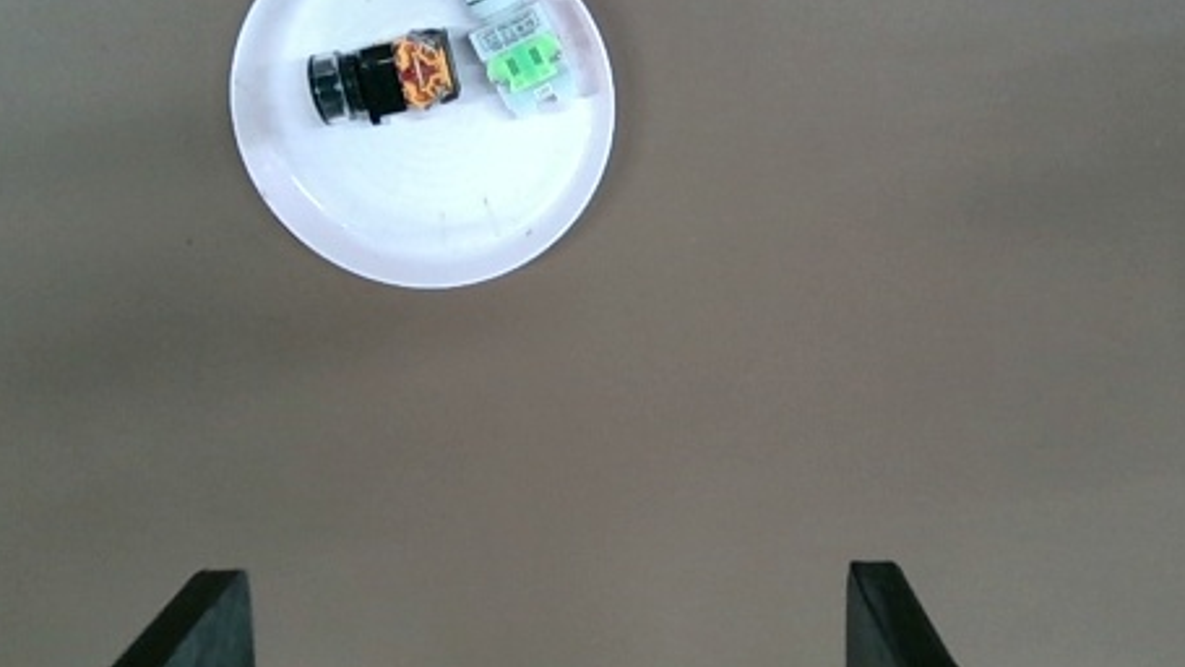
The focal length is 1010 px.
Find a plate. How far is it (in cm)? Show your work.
Pixel: (404, 207)
Opposite edges: (230, 100), (615, 100)
Apparent size = 615 - 230 = 385 px
Actual size ≈ 18.6 cm
Distance = focal length * actual size / apparent size = 1010 * 18.6 / 385 = 48.8 cm
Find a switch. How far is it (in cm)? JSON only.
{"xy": [386, 79], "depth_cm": 47.3}
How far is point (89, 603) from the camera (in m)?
0.572
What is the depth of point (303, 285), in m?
0.527
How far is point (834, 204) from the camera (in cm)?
53.0
